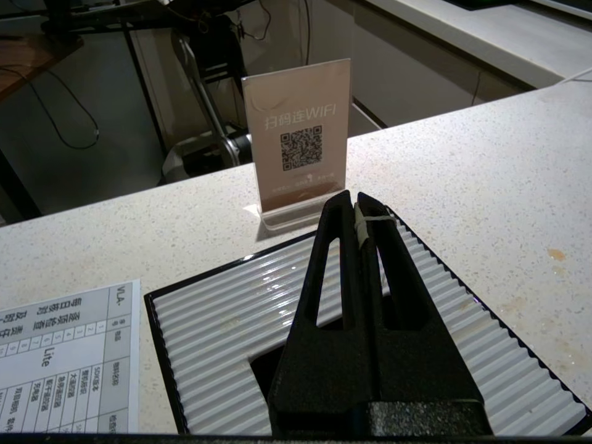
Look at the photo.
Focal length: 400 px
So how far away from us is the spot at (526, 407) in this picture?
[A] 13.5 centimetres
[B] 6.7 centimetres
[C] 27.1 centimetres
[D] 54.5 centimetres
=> C
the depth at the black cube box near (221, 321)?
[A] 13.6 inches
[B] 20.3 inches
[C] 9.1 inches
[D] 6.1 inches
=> A
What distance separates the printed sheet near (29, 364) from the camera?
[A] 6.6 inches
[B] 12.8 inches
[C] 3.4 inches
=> B
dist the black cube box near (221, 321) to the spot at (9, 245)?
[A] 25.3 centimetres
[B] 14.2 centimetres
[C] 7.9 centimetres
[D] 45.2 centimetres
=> A
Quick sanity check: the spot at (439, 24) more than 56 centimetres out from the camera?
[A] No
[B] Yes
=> B
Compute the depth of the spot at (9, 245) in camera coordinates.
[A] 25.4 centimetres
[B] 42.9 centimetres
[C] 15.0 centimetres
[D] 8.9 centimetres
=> B
